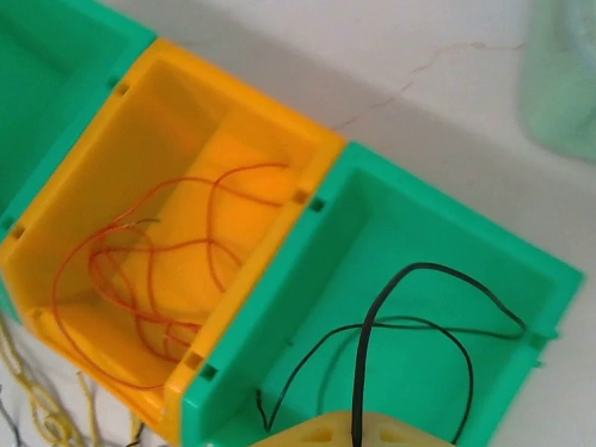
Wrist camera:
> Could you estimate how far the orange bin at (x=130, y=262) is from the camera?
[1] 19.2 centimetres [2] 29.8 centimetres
2
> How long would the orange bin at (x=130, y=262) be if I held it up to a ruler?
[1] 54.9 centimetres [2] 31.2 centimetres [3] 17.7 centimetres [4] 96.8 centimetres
3
